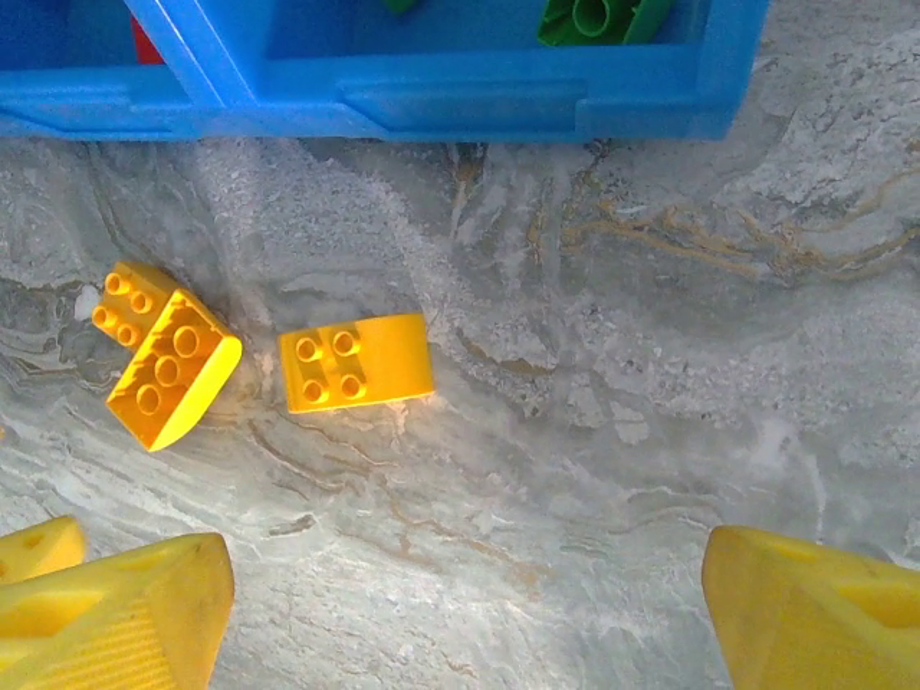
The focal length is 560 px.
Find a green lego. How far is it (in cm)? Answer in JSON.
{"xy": [572, 22], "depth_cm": 19.3}
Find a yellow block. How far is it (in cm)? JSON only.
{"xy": [187, 358], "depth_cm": 23.0}
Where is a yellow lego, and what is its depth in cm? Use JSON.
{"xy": [371, 360], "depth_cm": 20.8}
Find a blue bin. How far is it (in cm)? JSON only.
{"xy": [454, 71], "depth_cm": 15.7}
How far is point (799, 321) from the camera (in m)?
0.184
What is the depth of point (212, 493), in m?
0.255
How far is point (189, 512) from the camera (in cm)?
25.9
